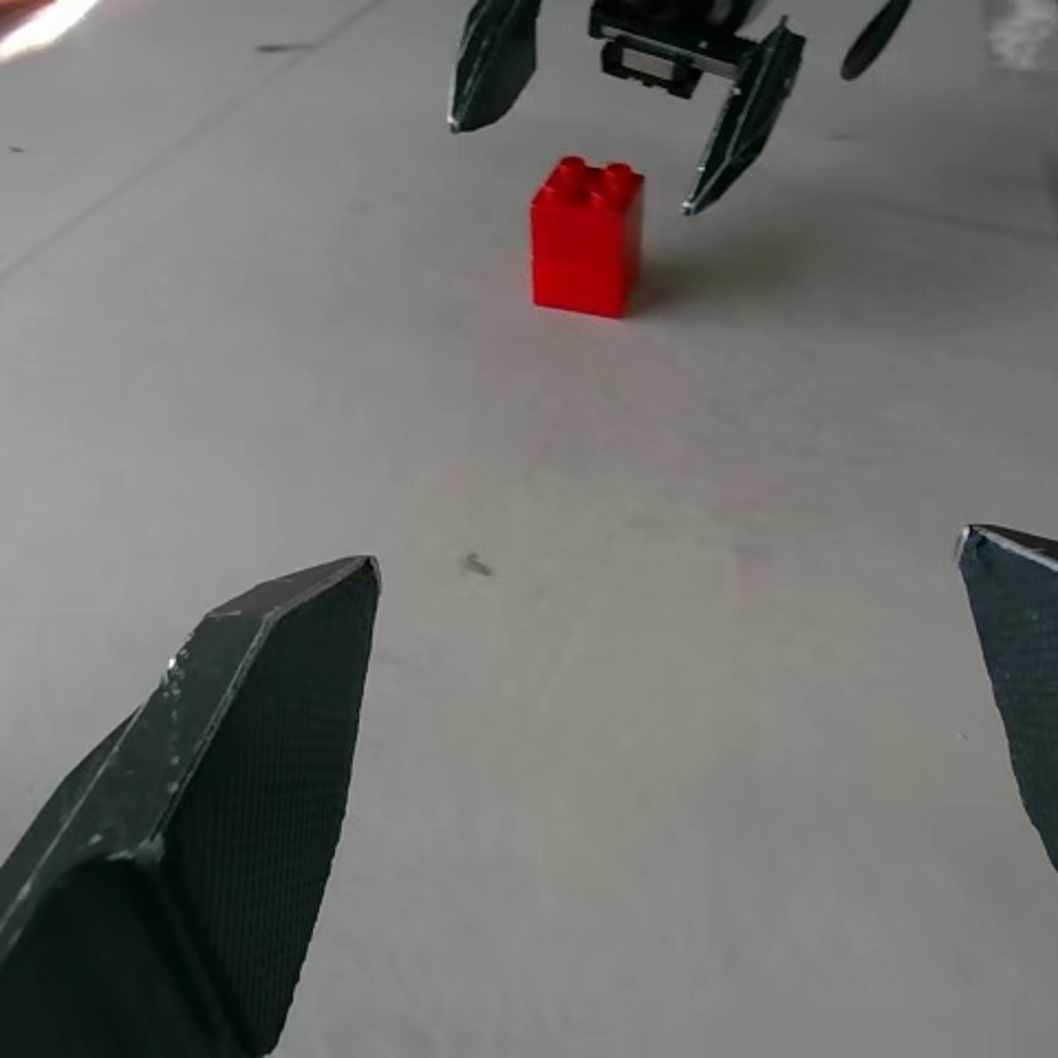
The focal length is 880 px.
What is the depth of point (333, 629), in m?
0.088
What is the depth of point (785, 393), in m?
0.258
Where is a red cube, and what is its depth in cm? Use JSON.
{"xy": [587, 234], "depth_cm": 27.1}
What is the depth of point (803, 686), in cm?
18.7
